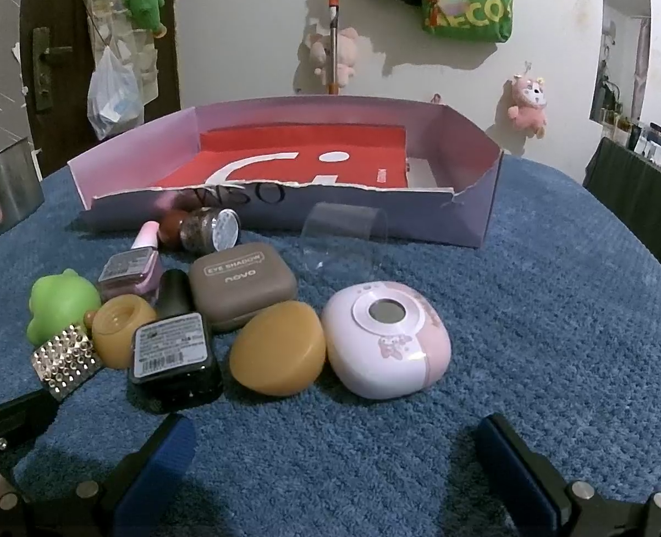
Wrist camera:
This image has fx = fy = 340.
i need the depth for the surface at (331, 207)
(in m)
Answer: 0.17
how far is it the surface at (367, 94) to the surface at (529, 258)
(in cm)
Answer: 120
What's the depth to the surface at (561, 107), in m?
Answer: 1.05
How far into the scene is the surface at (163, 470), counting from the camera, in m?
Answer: 0.07
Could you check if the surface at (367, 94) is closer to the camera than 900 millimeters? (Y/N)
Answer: N
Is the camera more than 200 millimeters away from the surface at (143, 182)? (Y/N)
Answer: Y
